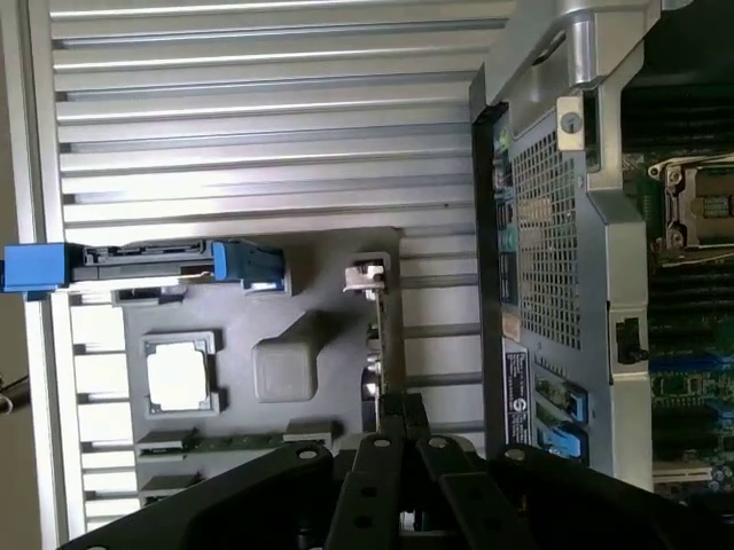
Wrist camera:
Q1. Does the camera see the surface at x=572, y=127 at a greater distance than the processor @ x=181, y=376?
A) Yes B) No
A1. B

